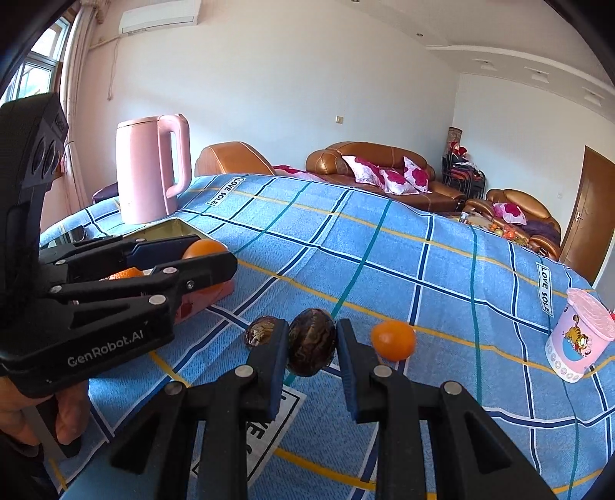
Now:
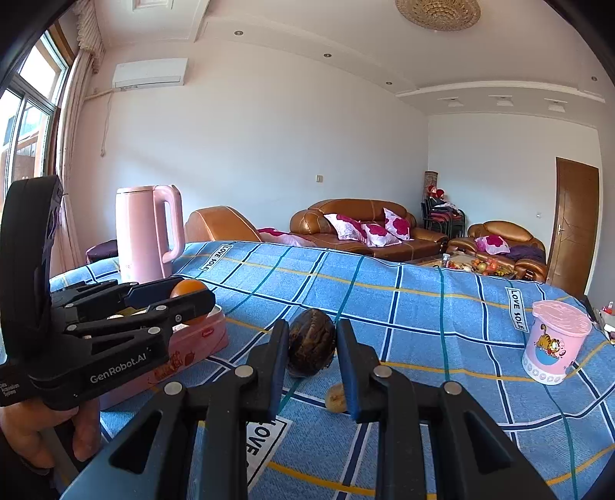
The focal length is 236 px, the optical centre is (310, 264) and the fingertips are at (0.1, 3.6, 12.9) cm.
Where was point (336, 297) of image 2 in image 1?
[361, 242]
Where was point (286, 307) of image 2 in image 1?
[302, 248]
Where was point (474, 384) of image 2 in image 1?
[503, 365]
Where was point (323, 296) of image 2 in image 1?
[346, 240]
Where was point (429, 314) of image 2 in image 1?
[460, 276]
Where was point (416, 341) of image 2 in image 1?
[446, 305]
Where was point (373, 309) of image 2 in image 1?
[400, 261]
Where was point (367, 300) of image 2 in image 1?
[394, 249]
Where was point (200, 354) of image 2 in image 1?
[199, 304]
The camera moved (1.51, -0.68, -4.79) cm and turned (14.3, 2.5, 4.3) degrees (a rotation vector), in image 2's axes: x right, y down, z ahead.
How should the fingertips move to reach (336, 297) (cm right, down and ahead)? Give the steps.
Same point in image 1: (361, 242)
Lens distortion: small
Corrected for the turn = (361, 242) rotated by (-14.3, -2.5, -4.3) degrees = (351, 298)
Shift in x = 351 - 336 = 15 px
Pixels from centre = 351 - 310 = 41 px
Depth = (focal length · move right - pixels from centre · move ahead) / shift = (236 · 1.51 - 41 · (-4.79)) / 15 = (356.36 - (-196.39)) / 15 = 552.75 / 15 = 36.9 cm
Right of the camera ≈ 4.2 cm
Down from the camera ≈ 5.1 cm
From the fingertips = (right, down, depth) - fingertips = (4.2, 5.1, 36.9) - (0.1, 3.6, 12.9) = (4.1, 1.5, 24.0) cm
Is that point where the fingertips would close? no
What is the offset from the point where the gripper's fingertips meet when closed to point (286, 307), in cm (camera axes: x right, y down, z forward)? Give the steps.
Same point in image 1: (302, 248)
Lens distortion: small
Corrected for the turn = (302, 248) rotated by (-14.3, -2.5, -4.3) degrees = (292, 308)
Shift in x = 292 - 286 = 6 px, too small to triangulate
Depth by eye ≈ 36.1 cm
Right of the camera = (x - centre x) · depth / focal length = (286 - 310) · 36.1 / 236 = -3.7 cm
Down from the camera = (y - centre y) · depth / focal length = (307 - 264) · 36.1 / 236 = 6.6 cm
From the fingertips = (right, down, depth) - fingertips = (-3.7, 6.6, 36.1) - (0.1, 3.6, 12.9) = (-3.8, 3.0, 23.2) cm
Is that point where the fingertips would close? no
